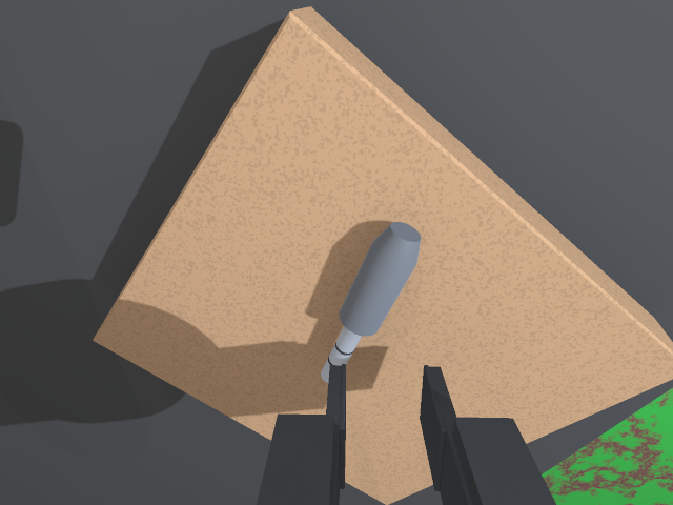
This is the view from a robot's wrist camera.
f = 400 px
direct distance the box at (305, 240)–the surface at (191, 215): 3cm
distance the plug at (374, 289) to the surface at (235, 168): 5cm
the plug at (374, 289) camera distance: 11cm
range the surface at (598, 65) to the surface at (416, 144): 5cm
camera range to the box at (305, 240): 12cm
